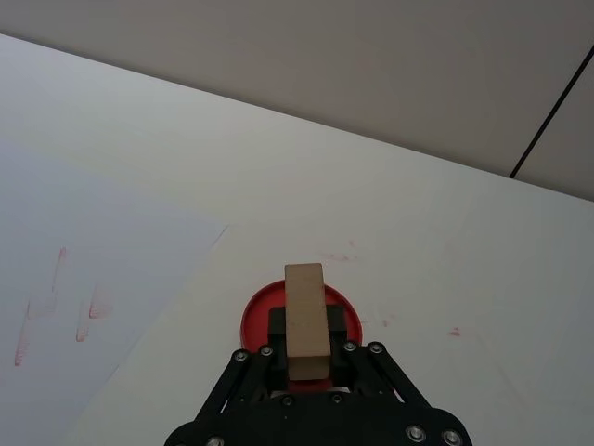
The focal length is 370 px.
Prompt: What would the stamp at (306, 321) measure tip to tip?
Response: 52 millimetres

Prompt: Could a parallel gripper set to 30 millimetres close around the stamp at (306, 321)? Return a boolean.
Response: True

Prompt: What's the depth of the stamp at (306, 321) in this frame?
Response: 160 millimetres

